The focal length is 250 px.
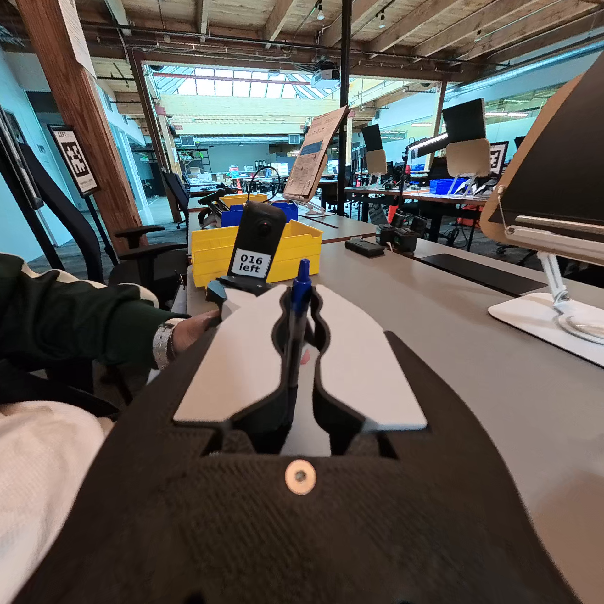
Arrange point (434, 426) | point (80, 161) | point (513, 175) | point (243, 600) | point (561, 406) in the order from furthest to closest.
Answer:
point (80, 161), point (513, 175), point (561, 406), point (434, 426), point (243, 600)

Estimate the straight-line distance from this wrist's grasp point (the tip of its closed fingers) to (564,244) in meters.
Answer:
0.358

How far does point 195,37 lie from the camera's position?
439.9cm

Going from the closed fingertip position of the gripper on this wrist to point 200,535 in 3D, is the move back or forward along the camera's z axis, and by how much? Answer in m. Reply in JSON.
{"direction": "back", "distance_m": 0.103}

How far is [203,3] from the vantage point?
11.865ft

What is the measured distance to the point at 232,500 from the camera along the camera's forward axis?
0.047 meters

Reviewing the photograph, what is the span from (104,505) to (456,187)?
2.597m

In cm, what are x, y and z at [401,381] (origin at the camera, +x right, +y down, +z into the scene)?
(3.0, 2.4, 7.6)

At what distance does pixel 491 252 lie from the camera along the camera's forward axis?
293.9 cm

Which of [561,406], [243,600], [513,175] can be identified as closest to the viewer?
[243,600]

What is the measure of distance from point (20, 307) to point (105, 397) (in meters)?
1.211

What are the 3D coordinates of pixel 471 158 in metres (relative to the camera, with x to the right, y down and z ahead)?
(1.162, -0.983, 1.739)

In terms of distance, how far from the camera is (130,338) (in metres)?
0.305

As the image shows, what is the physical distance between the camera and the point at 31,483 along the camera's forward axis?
0.182 m

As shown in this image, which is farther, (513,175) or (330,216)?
(330,216)

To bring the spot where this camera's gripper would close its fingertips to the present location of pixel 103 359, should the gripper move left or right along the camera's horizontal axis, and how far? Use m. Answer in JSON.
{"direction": "left", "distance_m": 0.248}

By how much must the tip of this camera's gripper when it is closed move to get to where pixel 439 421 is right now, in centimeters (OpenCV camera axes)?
(3.6, 3.8, -8.0)

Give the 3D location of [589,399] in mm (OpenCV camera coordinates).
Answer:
(306, 104, 270)

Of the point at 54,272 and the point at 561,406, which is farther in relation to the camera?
the point at 54,272

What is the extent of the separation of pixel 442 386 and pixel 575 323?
1.532 feet

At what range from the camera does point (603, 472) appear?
0.208 meters

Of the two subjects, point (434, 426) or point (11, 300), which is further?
point (11, 300)

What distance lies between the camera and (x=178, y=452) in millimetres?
58

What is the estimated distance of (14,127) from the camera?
380.8 centimetres

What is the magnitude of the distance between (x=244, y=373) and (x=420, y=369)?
55 mm

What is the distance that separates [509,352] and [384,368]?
14.47 inches

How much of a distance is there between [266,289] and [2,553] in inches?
9.38
